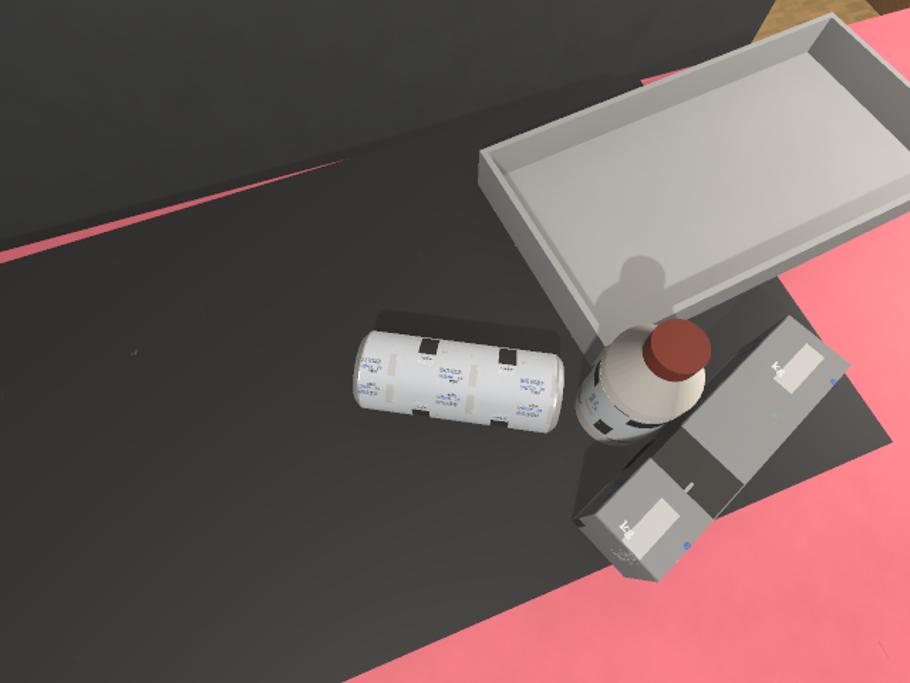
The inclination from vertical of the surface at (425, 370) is 81 degrees.
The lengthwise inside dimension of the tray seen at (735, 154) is 345 millimetres.
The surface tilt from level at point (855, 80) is 90 degrees.
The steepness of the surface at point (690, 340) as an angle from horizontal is 0 degrees.
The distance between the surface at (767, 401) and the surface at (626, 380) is 97 millimetres.
